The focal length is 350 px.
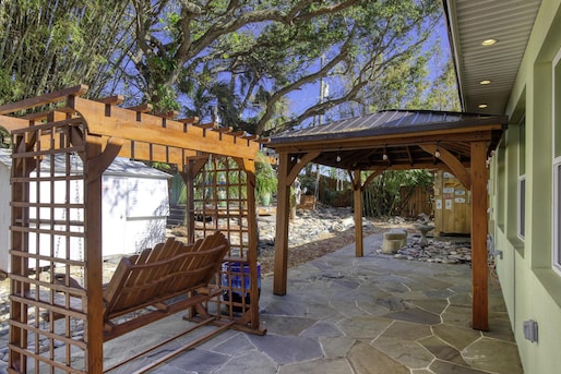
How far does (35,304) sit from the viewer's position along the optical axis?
2265 mm

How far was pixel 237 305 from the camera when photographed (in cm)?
386

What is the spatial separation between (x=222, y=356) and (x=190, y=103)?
1448cm

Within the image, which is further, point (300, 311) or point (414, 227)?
point (414, 227)

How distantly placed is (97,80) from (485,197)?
798 centimetres

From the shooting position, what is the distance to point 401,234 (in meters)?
8.49

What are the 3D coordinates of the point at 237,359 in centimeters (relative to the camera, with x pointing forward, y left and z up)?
(301, 38, -152)

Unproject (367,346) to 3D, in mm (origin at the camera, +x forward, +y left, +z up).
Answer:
(3318, -835, -1539)

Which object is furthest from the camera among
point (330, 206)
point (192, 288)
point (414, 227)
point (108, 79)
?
point (330, 206)

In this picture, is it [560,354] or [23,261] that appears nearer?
[560,354]

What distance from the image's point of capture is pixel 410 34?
12.7m

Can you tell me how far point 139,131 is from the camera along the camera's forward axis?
2348mm

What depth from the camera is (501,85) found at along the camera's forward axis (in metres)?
4.35

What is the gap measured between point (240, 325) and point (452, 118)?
357cm

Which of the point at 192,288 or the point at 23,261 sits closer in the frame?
the point at 23,261

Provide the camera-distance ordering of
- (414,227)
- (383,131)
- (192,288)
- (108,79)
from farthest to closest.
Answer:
(414,227) > (108,79) > (383,131) > (192,288)

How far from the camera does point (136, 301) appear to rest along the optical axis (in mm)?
2594

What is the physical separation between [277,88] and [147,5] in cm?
781

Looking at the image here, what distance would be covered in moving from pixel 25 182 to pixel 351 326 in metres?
3.34

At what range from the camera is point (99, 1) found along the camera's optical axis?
22.3 ft

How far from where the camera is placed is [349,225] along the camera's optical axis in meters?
13.5

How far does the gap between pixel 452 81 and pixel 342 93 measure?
5424 mm

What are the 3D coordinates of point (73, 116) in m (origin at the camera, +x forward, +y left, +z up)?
(2.40, 1.45, 0.49)
